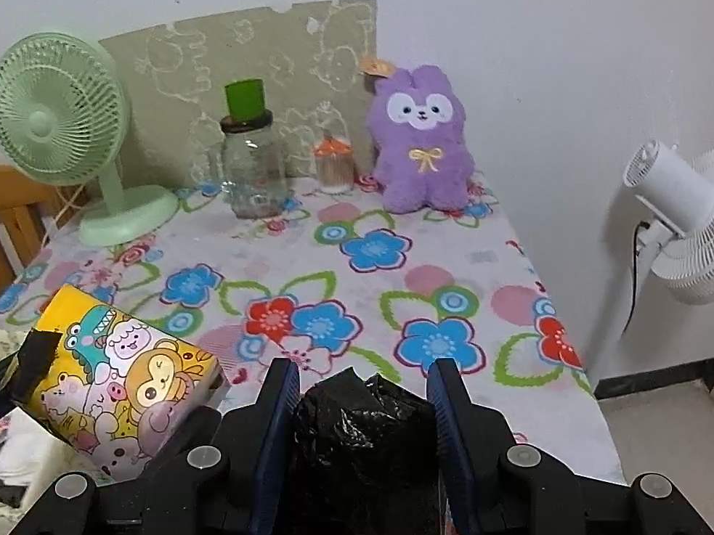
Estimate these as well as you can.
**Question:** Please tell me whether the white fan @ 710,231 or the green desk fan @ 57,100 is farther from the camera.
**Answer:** white fan

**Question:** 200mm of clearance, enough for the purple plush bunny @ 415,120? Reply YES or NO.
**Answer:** YES

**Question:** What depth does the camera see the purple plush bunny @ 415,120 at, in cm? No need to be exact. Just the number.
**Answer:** 58

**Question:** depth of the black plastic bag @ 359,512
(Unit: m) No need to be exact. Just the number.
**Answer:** 0.09

